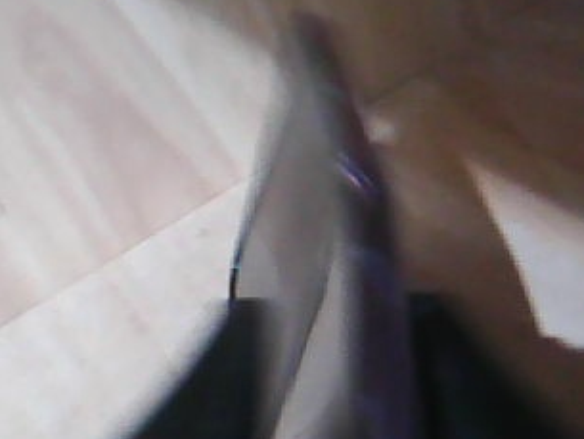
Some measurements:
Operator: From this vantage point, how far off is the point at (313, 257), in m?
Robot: The point at (313, 257) sits about 0.127m away.
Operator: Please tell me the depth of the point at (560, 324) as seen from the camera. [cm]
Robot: 19.4cm or so.
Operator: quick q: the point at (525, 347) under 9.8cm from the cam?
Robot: no
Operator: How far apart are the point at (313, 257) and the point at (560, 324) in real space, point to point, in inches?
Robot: Roughly 3.4in in a straight line.
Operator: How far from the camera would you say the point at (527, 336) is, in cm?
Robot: Close to 19.3cm.
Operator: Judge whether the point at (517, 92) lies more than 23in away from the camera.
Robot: no
